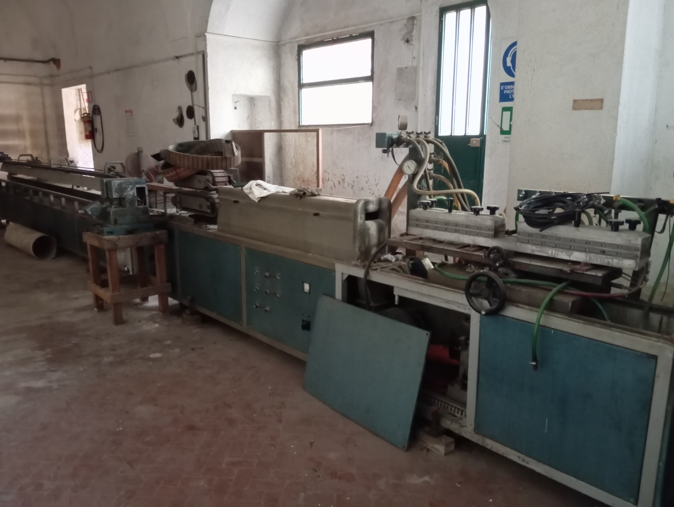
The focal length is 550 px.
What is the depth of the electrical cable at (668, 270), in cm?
249.9
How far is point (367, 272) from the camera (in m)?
3.16
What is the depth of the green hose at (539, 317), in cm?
241.0
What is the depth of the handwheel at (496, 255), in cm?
261.8
